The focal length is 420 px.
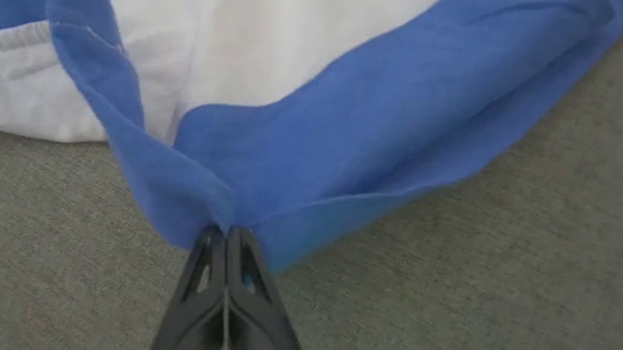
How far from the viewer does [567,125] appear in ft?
0.529

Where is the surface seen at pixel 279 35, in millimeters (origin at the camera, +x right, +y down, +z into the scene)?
(-13, -54, 163)

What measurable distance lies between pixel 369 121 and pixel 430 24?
4.5 centimetres

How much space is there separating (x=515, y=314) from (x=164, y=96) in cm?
14.1

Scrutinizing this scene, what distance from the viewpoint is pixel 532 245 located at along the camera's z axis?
0.150 m

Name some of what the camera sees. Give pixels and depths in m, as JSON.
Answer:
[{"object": "fabric", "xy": [366, 126], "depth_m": 0.141}]

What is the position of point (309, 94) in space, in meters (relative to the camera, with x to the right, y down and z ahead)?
(-0.001, -0.029, 0.154)

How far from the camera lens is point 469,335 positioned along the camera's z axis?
14.4 centimetres

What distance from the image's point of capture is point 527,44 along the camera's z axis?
0.489ft

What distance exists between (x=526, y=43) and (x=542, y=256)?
68 millimetres

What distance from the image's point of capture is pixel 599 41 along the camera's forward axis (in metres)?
0.170

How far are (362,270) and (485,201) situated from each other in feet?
0.154

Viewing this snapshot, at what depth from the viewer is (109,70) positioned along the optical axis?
4.90 inches

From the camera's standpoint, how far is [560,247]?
14.9cm

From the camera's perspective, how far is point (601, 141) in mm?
159
